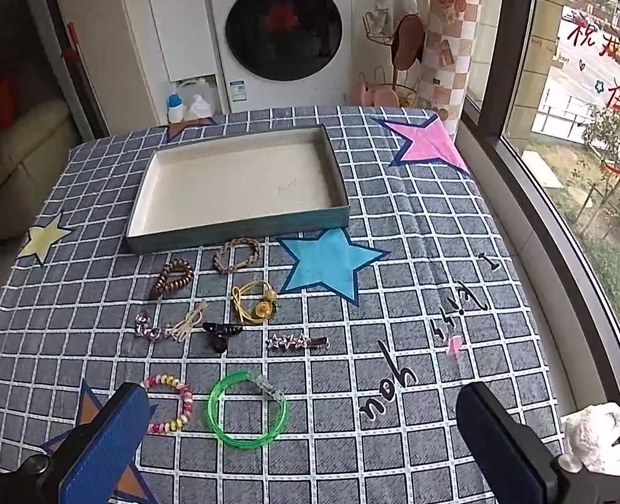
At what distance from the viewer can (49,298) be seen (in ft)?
1.352

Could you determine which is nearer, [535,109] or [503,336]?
[503,336]

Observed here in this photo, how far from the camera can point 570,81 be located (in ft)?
2.782

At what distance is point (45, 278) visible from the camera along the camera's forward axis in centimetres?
43.7

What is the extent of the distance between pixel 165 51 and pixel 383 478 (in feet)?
5.732

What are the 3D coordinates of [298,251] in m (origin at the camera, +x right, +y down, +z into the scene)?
(-0.014, 0.000, 0.444)

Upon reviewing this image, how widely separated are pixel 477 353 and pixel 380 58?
4.939ft

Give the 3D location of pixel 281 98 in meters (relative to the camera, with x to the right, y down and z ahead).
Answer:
(-0.133, -0.730, 1.616)

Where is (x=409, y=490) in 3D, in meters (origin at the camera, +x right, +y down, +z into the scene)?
(0.091, 0.209, 0.263)

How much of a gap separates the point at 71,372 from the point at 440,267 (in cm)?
45.8

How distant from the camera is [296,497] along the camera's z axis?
10.39 inches

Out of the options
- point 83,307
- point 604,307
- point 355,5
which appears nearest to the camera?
point 83,307

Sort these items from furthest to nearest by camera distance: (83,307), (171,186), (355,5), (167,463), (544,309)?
(355,5) > (544,309) > (171,186) > (83,307) > (167,463)

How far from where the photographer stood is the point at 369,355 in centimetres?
35.1

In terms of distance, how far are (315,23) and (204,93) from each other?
616 millimetres

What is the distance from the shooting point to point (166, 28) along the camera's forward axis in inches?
51.44

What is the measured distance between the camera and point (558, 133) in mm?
994

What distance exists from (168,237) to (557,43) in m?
1.257

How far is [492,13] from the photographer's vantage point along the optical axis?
115.0 centimetres

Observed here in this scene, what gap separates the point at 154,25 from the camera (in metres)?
1.275

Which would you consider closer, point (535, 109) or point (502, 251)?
point (502, 251)

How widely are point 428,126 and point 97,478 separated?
0.697m
